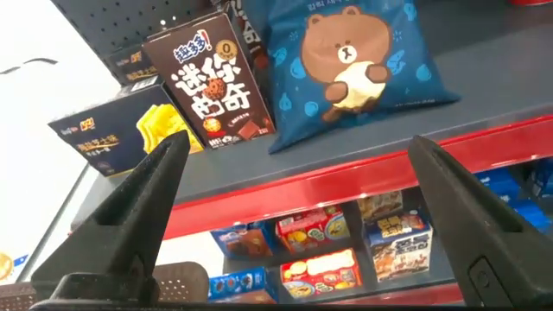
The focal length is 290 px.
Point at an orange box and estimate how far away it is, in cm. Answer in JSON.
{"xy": [317, 276], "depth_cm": 53.4}
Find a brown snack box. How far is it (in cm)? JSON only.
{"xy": [194, 52], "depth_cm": 27.3}
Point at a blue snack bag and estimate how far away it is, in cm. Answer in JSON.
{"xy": [354, 70], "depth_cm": 26.1}
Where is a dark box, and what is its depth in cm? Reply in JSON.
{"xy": [116, 132], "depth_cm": 34.5}
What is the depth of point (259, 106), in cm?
31.9
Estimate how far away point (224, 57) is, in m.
0.278
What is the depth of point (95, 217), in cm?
8.1
